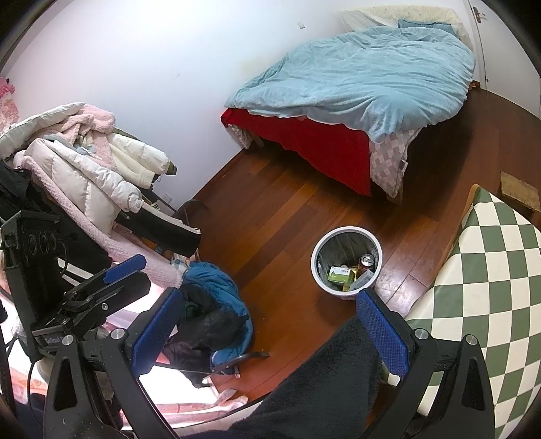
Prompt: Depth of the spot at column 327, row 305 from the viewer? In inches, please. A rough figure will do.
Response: Roughly 33 in.

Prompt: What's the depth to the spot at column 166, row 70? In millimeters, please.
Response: Roughly 1117 mm from the viewpoint.

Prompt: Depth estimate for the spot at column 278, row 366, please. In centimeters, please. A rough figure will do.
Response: Close to 77 cm.

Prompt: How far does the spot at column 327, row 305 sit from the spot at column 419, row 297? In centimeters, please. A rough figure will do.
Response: I get 40 cm.

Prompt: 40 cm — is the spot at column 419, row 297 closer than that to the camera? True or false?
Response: false

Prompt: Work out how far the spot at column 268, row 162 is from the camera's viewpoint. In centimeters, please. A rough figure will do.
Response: Its depth is about 161 cm.

